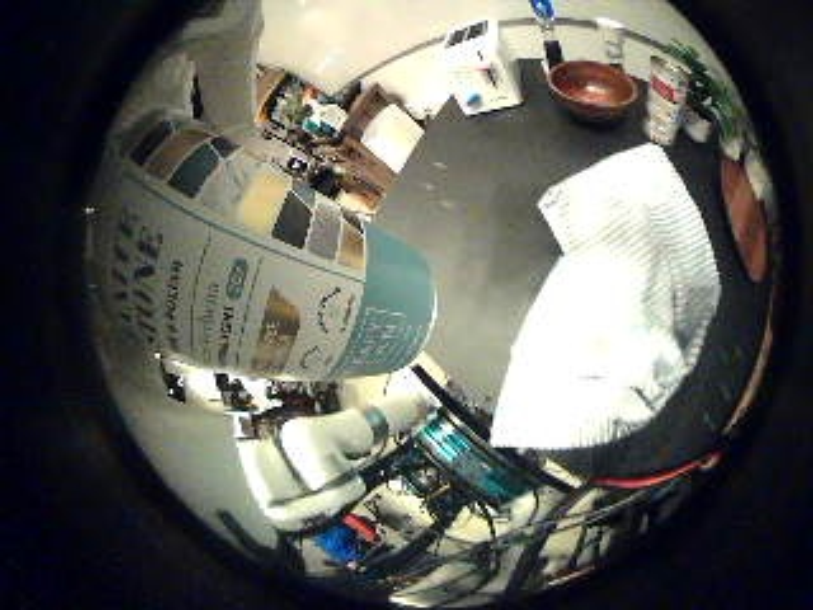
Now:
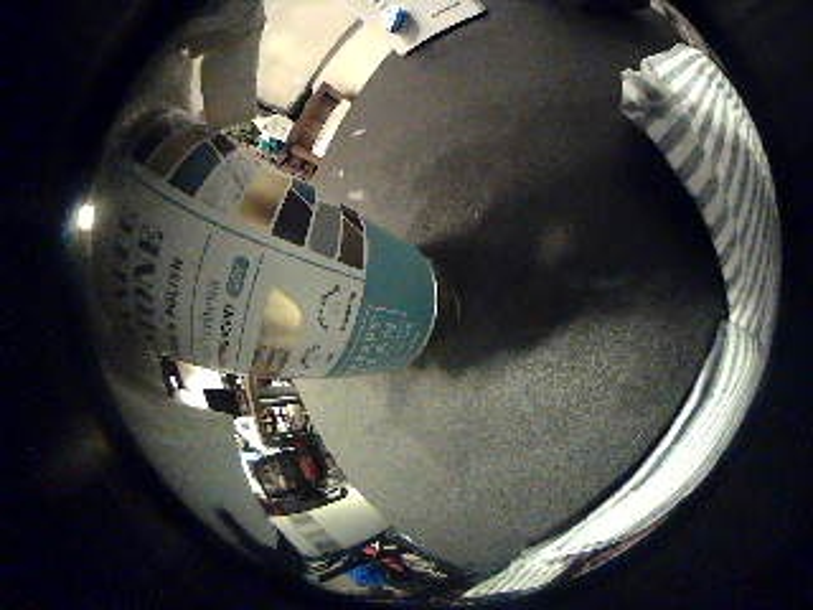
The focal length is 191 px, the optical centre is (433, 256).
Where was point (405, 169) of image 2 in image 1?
[474, 200]
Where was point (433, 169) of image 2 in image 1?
[486, 204]
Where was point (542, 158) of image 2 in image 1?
[520, 210]
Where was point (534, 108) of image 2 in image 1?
[523, 191]
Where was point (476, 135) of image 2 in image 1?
[502, 196]
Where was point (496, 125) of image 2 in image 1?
[510, 195]
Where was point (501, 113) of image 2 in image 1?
[512, 190]
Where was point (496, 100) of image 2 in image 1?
[512, 183]
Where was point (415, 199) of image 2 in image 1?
[479, 213]
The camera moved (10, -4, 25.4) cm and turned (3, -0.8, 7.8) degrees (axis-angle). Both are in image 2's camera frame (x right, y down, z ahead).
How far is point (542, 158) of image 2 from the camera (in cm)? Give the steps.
Same point in image 1: (520, 210)
Lens distortion: too large to triangulate
Depth by eye ≈ 8.1 cm
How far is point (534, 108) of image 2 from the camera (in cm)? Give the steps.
Same point in image 1: (523, 191)
Lens distortion: too large to triangulate
Depth by eye ≈ 8.6 cm
